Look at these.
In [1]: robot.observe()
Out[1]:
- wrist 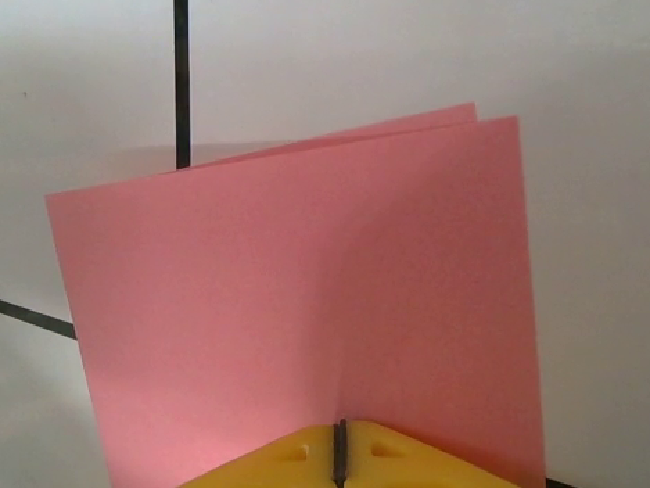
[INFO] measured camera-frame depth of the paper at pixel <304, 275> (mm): 93
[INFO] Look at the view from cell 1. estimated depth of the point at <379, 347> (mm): 88
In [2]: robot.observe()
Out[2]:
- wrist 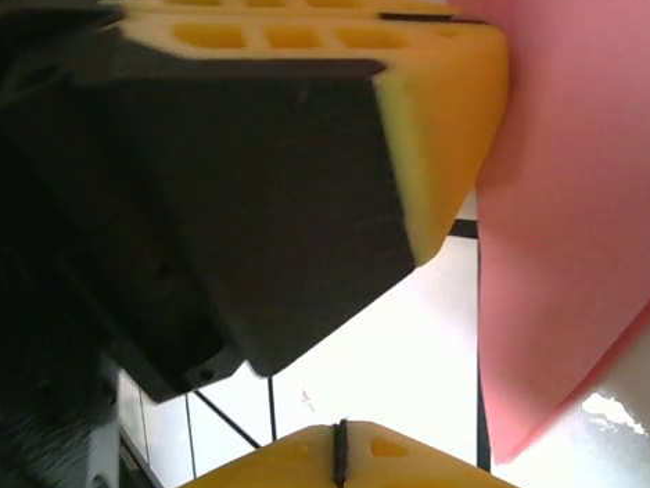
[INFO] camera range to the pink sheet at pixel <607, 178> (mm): 89
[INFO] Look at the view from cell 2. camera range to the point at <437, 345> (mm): 127
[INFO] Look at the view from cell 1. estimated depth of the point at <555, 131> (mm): 70
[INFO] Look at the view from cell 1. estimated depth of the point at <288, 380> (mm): 99
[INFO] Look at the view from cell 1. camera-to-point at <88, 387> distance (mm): 136
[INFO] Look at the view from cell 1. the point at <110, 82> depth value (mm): 116
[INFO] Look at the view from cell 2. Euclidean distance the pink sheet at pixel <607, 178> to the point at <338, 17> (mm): 52
